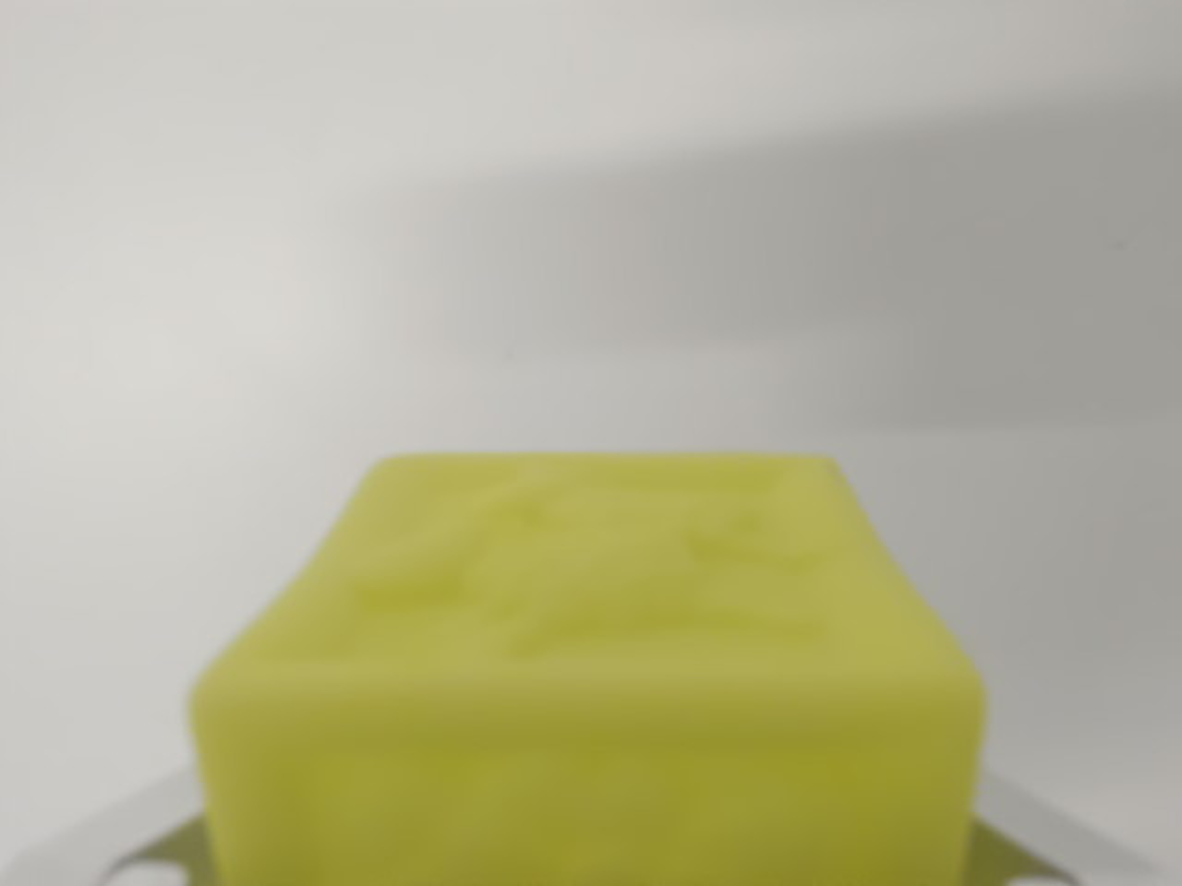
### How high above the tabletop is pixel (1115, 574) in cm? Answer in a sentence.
Relative to the tabletop, the height of pixel (1115, 574) is 0.0 cm.

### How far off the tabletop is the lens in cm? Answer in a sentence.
The lens's height over the tabletop is 22.3 cm.

